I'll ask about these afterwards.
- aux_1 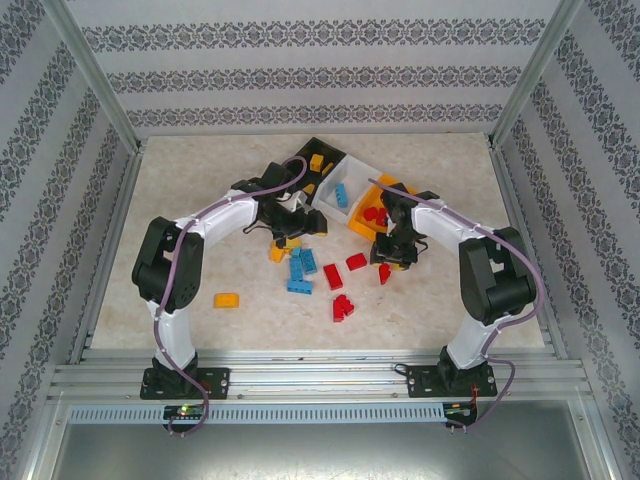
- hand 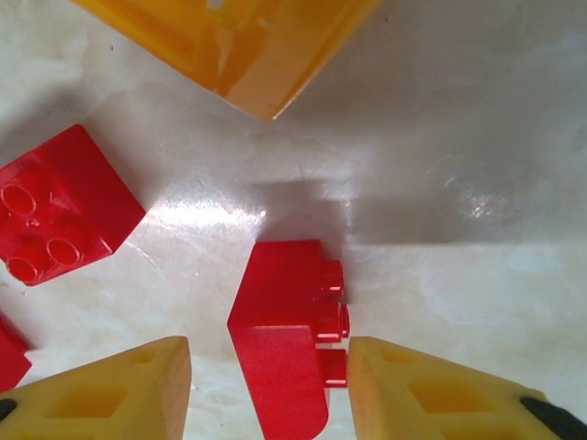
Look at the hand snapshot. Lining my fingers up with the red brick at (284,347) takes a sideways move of 0.3 cm to the right.
